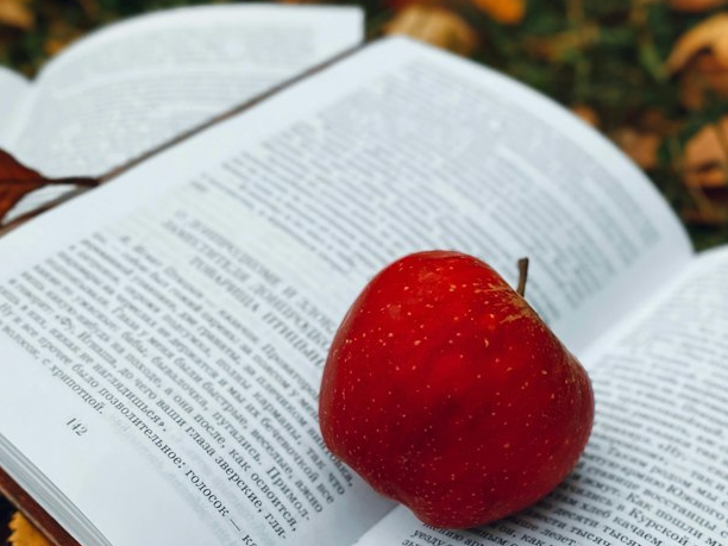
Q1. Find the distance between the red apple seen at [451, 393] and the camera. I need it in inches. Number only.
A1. 19.6

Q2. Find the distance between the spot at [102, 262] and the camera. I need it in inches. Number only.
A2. 21.8

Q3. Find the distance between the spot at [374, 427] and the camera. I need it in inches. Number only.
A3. 19.8

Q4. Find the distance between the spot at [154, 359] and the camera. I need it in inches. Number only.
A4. 20.9

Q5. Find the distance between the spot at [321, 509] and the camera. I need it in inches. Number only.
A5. 20.6

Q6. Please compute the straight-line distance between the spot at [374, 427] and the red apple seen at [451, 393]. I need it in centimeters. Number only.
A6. 2.3

